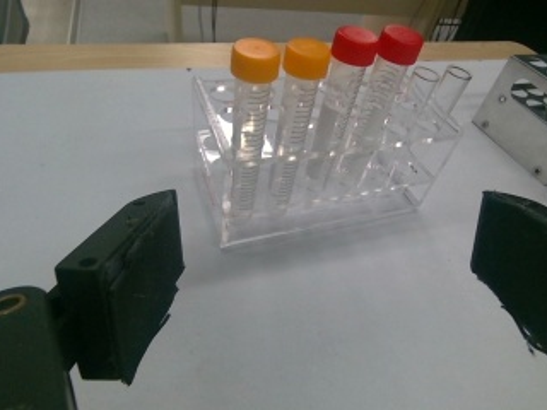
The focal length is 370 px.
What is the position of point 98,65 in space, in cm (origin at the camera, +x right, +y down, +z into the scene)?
(-18.5, -14.8, 39.9)

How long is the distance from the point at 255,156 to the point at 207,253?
0.074 m

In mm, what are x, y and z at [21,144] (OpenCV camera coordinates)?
(-182, -44, 275)

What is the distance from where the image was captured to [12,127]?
0.286 m

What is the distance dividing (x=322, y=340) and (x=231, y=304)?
5.3cm

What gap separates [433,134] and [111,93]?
0.884 ft

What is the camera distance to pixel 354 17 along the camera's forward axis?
2344 mm

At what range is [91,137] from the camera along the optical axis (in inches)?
11.39

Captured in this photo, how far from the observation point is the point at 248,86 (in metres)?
0.161

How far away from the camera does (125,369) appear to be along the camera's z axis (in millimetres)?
70

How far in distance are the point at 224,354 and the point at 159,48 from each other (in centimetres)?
38.1

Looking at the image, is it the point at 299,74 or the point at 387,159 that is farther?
the point at 387,159

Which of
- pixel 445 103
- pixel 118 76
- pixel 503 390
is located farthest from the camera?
pixel 118 76

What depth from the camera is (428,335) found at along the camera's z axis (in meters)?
0.208

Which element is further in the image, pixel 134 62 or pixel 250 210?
pixel 134 62

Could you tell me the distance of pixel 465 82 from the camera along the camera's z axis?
0.678 ft

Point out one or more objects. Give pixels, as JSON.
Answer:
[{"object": "clear plastic rack", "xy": [320, 205]}, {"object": "capped tubes", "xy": [315, 111]}]

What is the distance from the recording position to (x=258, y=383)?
0.180 metres
